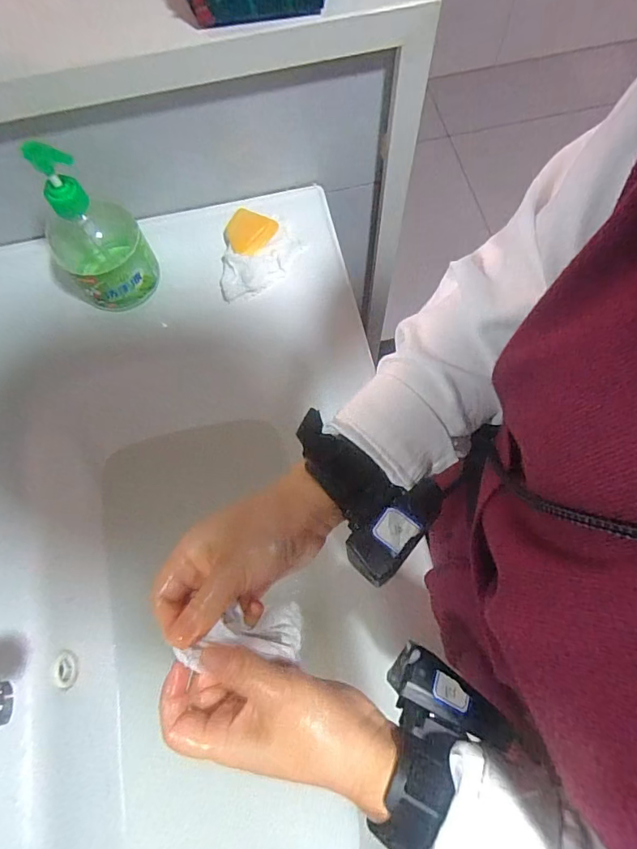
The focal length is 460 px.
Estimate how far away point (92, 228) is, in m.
0.392
